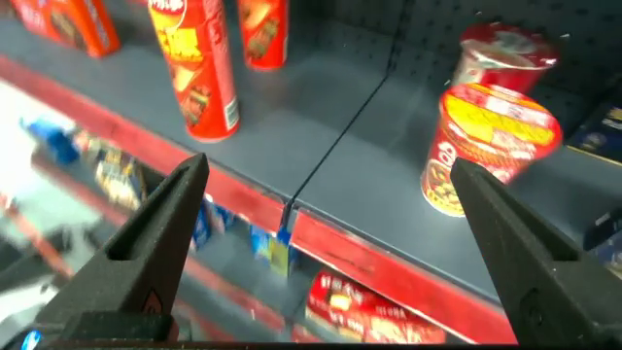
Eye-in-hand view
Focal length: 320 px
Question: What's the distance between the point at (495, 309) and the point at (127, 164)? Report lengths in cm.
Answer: About 73.4 centimeters

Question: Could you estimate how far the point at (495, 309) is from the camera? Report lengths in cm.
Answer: About 27.7 centimeters

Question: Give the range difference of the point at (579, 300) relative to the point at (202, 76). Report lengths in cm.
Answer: About -25.5 centimeters

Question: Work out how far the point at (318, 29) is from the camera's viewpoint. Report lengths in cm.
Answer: About 54.6 centimeters

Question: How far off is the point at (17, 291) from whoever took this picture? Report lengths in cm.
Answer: About 37.9 centimeters

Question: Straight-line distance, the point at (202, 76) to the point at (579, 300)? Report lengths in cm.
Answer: About 32.9 centimeters

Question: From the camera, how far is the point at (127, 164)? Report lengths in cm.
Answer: About 71.3 centimeters

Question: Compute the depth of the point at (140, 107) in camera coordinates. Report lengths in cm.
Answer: About 42.8 centimeters

